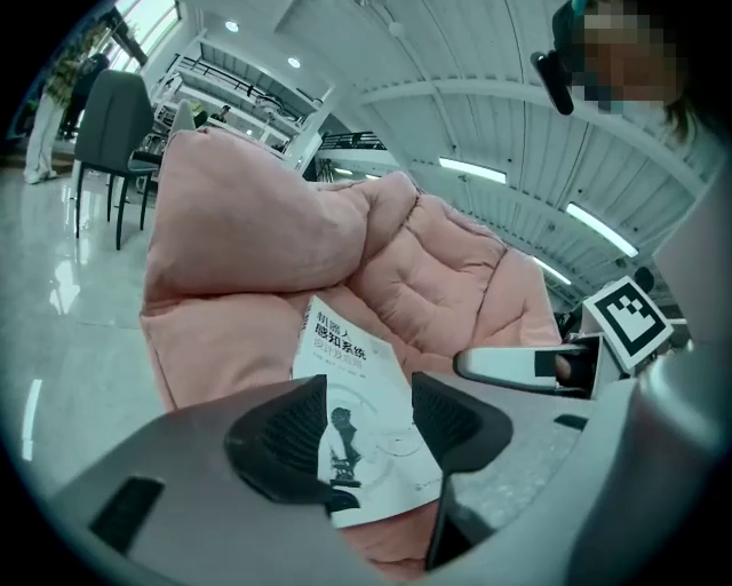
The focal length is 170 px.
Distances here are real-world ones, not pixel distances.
The Euclidean distance from point column 350, row 381 to point column 442, row 278 measures 0.420 m.
As the crow flies, point column 469, row 258 to point column 259, row 284 is 0.568 m.
From the viewpoint of this photo, point column 442, row 278 is 0.501 m away.
Of the two, point column 408, row 212 and point column 259, row 284, the one nearest the camera is point column 259, row 284.
Measured from the camera, the closer of point column 471, row 155 and point column 389, row 215 is point column 389, row 215.
distance from point column 389, row 215 to point column 471, row 155 is roughly 3.474 m
Point column 350, row 381 sits 0.194 m from the camera.
The distance between the lens and point column 469, row 258 is 0.507 m.
